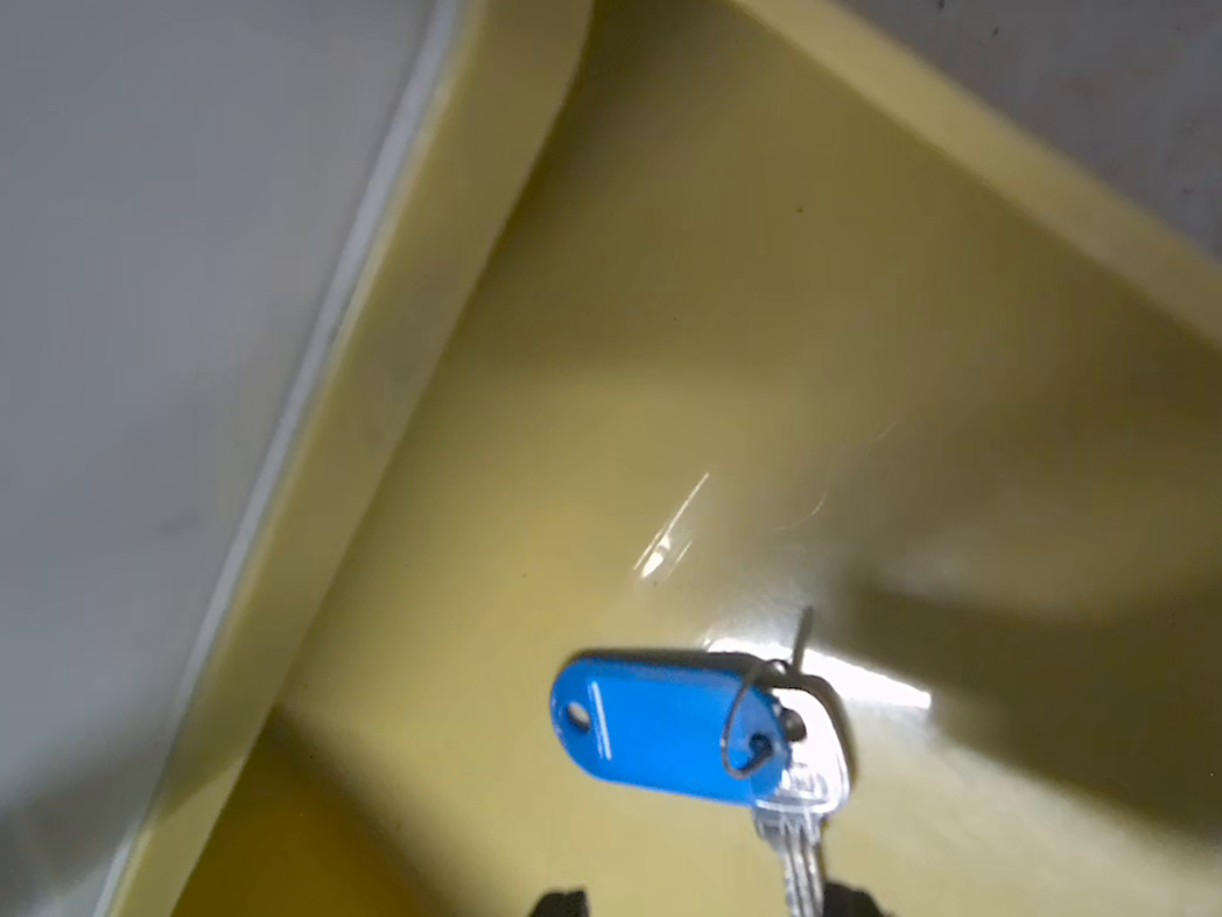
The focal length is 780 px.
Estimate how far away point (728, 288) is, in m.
0.12
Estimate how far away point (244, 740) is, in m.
0.09
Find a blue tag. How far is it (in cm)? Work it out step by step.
Position in the image: (640, 707)
Endpoints: (657, 789), (681, 652)
Size in the image = √((681 − 657)² + (789 − 652)²) = 139 px
True size ≈ 2.3 cm
Distance from the camera = focal length × true size ÷ size in the image = 780 × 2.3 ÷ 139 = 12.9 cm
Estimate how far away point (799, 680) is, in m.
0.13
